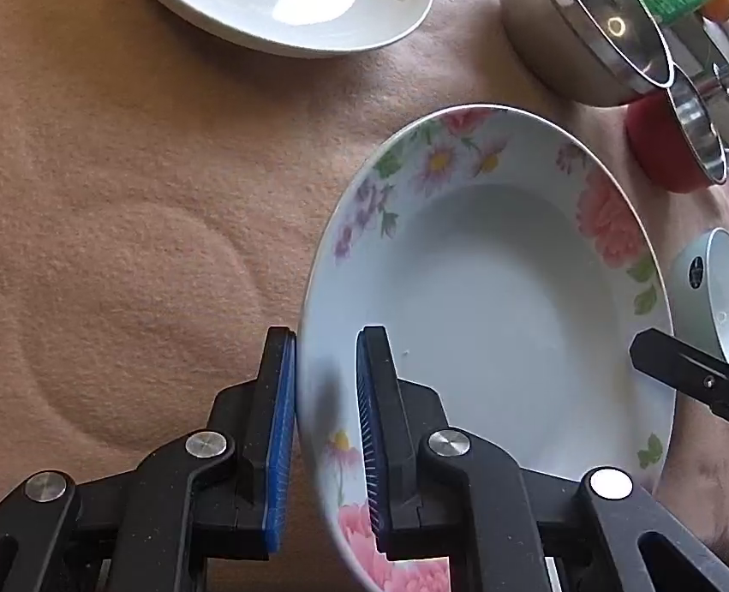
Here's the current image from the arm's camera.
Prompt: What's the distance from my viewpoint to the spot at (415, 276)?
Response: 15.5 centimetres

Prompt: Please tell me the depth of the spot at (154, 414) as seen from the camera.
Response: 15.4 centimetres

Prompt: How far into the scene is the spot at (393, 310), counting from the camera?
Response: 15.0 centimetres

Prompt: quick check: the spot at (283, 404) or the spot at (72, 119) closer to cam?
Response: the spot at (283, 404)

Prompt: Guess how far the spot at (56, 524) is from the lens.
Response: 6.1 centimetres

Prompt: How far back from the lens is the spot at (158, 212)?
Response: 16.3 centimetres

Prompt: The spot at (56, 524) from the spot at (72, 119), distance?
Response: 13.9 centimetres

